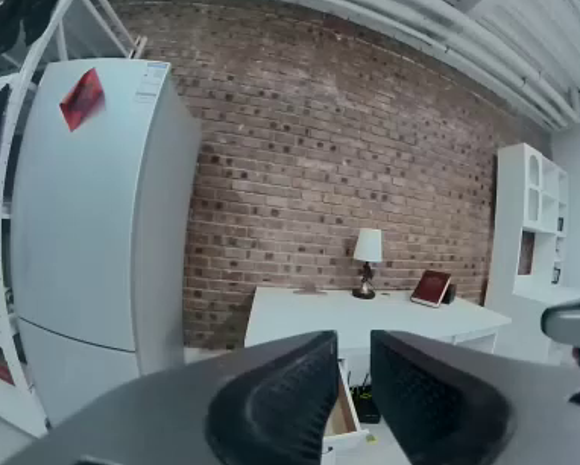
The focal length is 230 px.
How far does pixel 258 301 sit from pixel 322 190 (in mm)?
671

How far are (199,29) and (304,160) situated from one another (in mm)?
1068

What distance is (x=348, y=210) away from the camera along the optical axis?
127.9 centimetres

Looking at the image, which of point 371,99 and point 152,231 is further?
point 371,99

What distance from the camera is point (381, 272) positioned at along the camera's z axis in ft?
4.351

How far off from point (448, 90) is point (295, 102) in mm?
1240

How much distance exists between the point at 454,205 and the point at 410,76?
101.7cm

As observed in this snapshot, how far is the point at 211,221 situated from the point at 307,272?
1.910 feet

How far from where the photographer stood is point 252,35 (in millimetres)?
1142

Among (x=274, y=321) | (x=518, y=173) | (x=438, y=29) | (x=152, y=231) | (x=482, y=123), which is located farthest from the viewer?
(x=482, y=123)

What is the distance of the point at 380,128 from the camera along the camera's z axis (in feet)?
4.129

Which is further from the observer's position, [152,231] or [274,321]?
[274,321]

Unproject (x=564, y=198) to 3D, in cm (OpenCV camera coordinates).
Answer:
(265.4, -29.3, 120.7)

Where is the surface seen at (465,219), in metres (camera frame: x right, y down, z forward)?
(1.295, -0.080, 1.369)

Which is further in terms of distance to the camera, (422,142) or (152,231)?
(422,142)

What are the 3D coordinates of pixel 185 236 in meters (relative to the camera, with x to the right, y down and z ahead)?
(-0.547, 0.024, 1.207)

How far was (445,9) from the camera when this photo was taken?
0.784 m

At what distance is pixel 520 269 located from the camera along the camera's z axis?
1.397 meters

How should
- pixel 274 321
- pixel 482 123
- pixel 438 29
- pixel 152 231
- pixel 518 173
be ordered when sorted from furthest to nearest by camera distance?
pixel 482 123
pixel 518 173
pixel 438 29
pixel 274 321
pixel 152 231

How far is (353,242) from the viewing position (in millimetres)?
1294

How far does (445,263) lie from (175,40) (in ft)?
7.594

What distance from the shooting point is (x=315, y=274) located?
128.6cm

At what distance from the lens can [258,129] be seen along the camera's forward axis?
1.199m
